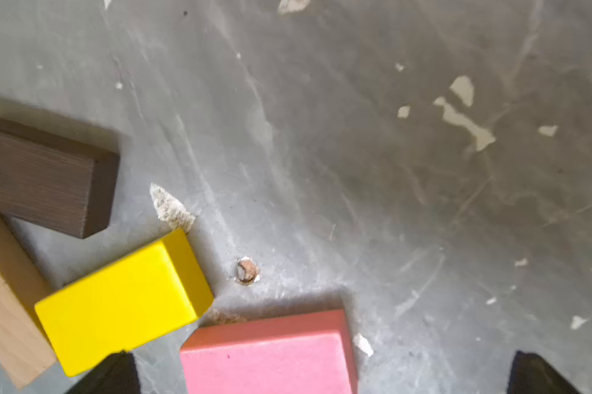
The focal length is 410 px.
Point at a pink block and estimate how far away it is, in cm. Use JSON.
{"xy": [263, 369], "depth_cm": 14.8}
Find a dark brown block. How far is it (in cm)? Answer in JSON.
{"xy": [25, 173], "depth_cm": 15.3}
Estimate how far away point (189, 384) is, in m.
0.152
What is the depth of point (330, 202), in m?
0.152
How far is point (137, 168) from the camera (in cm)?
16.1
